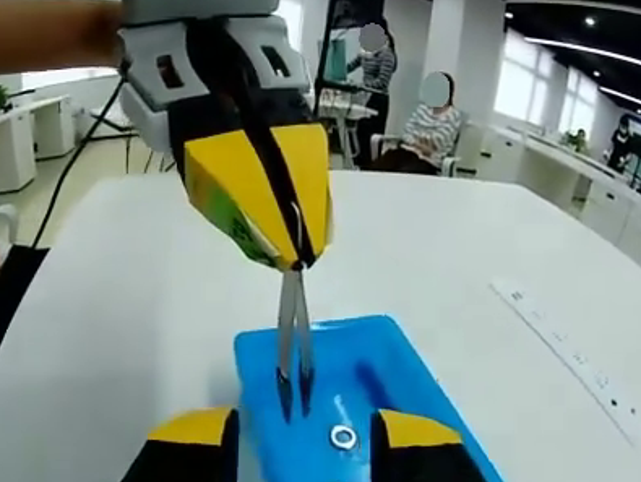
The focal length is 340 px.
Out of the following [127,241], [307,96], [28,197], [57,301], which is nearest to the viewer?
[307,96]

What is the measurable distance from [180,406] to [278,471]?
0.285 feet

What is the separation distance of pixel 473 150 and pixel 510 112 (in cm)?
154.2

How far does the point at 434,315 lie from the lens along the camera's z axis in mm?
353

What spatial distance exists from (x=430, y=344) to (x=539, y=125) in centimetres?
591.7

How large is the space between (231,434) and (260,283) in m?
0.281

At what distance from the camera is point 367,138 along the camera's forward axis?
243.4cm

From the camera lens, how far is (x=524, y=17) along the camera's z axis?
3.383m

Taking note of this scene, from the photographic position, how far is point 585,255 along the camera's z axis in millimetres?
578

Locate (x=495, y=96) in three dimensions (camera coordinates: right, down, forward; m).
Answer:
(2.271, -1.893, 3.755)

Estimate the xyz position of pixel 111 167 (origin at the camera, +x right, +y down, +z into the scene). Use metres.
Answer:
(-2.011, -0.735, 2.826)

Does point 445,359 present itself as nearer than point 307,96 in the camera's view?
No

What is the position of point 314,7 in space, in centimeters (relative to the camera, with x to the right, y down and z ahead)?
(-5.5, -292.0, 356.1)

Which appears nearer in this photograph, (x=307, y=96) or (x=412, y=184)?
(x=307, y=96)

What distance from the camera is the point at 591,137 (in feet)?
13.658

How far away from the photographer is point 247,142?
0.348 ft

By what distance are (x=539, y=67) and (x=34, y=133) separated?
708.8 centimetres

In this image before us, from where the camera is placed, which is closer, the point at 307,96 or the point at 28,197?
the point at 307,96

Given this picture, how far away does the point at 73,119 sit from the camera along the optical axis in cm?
329.2

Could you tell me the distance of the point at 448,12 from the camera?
327.1cm

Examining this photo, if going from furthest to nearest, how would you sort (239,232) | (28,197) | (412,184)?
(28,197) > (412,184) > (239,232)

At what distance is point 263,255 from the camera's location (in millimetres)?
102

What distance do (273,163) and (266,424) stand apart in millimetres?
186
